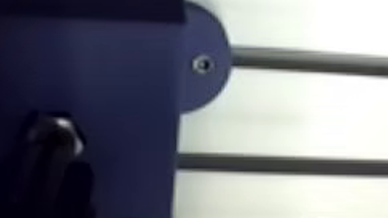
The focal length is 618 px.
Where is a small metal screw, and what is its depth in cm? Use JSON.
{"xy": [202, 64], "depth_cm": 23.6}
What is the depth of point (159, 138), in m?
0.18
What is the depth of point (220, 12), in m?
0.23
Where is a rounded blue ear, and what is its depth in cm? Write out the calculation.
Location: (217, 32)
Edge pixels: (204, 106), (208, 9)
Size in pixels = sqrt((208 - 204)**2 + (106 - 9)**2) = 97 px
Real size ~ 3.8 cm
Distance from the camera = focal length * real size / size in pixels = 618 * 3.8 / 97 = 24.2 cm
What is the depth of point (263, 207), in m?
0.28
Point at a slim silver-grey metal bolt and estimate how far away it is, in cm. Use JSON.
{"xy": [57, 135], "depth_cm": 17.3}
